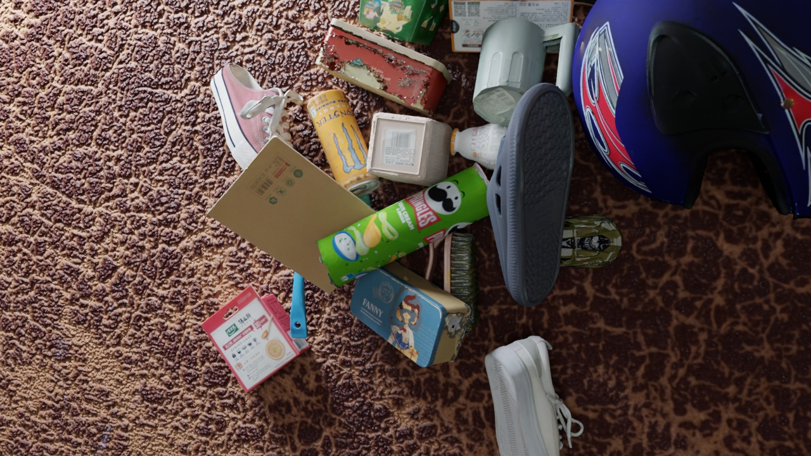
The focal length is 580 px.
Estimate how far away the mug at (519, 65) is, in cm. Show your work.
Edge pixels: (505, 18), (505, 126)
Real size parallel to the image plane ~ 13.2 cm
Size in pixels = 126 - 18 = 108 px
Depth = focal length * real size / size in pixels = 580 * 13.2 / 108 = 70.9 cm
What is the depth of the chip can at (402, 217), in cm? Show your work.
Edge pixels: (322, 262), (487, 182)
Real size parallel to the image plane ~ 23.9 cm
Size in pixels = sqrt((487 - 322)**2 + (262 - 182)**2) = 183 px
Depth = focal length * real size / size in pixels = 580 * 23.9 / 183 = 75.7 cm
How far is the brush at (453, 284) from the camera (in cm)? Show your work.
Edge pixels: (461, 232), (466, 333)
Real size parallel to the image plane ~ 13.8 cm
Size in pixels = sqrt((466 - 461)**2 + (333 - 232)**2) = 101 px
Depth = focal length * real size / size in pixels = 580 * 13.8 / 101 = 79.2 cm
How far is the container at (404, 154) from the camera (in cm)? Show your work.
Edge pixels: (369, 144), (450, 154)
Real size parallel to the image plane ~ 10.8 cm
Size in pixels = sqrt((450 - 369)**2 + (154 - 144)**2) = 82 px
Depth = focal length * real size / size in pixels = 580 * 10.8 / 82 = 76.4 cm
